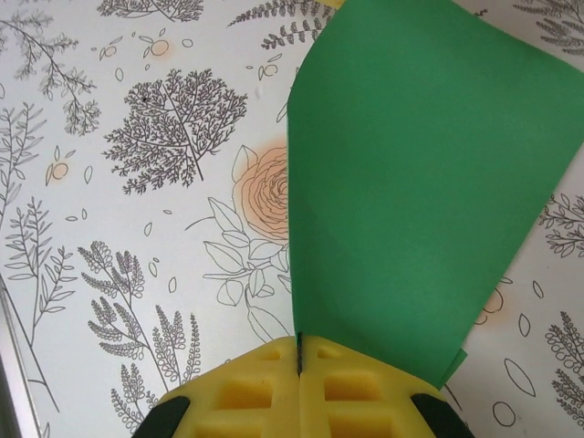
What's the spatial distance between pixel [151, 130] and pixel [385, 56]? (in centimeters) Round it. Number only. -> 10
How far apart are pixel [264, 45] and pixel [137, 192] in real space, point to point? (in centimeters) Round it. Number only. -> 8
depth of pixel [154, 318]
(in centimeters) Round it. Number only. -> 12
In this picture, how far from the camera is pixel [151, 130]? (in centimeters) Round it. Number only. -> 15
Along the viewing direction, how far away is pixel [347, 362]? (in centimeters) Round it. Number only. -> 7
What's the depth to pixel [385, 56]? (in centimeters) Round it. Number only. -> 14
